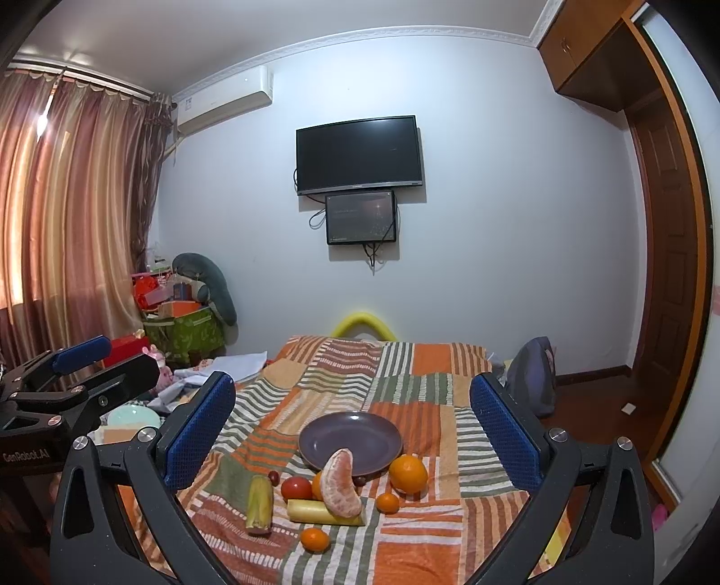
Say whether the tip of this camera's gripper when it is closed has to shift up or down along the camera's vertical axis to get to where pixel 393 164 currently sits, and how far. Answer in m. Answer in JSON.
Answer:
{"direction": "up", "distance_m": 0.773}

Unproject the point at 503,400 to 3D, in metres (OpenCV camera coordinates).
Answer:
(0.057, 0.038, 0.088)

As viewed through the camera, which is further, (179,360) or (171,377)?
(179,360)

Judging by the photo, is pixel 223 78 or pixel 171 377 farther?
pixel 223 78

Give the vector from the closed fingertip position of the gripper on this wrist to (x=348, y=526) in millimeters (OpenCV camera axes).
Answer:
(-6, 272, 154)

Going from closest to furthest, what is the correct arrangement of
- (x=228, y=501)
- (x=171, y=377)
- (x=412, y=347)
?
1. (x=228, y=501)
2. (x=412, y=347)
3. (x=171, y=377)

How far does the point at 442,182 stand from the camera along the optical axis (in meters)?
1.42

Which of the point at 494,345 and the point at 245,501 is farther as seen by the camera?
the point at 494,345

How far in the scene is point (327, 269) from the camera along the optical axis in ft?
5.41

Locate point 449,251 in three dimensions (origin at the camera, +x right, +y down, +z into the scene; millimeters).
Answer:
(547, -262, 1485)

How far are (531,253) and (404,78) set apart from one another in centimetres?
133.3

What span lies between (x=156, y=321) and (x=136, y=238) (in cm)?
76.0

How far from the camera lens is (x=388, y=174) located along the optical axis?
4.621 feet

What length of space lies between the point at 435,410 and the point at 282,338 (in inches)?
54.22

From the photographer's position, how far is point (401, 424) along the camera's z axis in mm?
538

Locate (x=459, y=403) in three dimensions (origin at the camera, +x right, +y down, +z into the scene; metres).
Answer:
(0.255, 0.251, 0.597)

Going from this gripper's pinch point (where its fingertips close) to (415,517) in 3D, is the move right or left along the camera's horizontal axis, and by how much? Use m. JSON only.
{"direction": "right", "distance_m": 0.090}

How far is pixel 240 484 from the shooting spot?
0.36m

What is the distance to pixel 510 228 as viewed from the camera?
138.2 centimetres

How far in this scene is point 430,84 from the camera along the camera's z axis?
1.30 meters

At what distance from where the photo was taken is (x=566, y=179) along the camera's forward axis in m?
1.23

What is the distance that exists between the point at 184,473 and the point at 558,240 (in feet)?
6.08

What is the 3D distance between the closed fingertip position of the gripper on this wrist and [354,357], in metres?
0.73

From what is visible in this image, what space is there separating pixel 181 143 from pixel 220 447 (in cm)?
232.1

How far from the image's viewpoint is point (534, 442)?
0.06 metres

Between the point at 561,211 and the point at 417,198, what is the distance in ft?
3.04

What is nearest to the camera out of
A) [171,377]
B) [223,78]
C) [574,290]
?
[171,377]
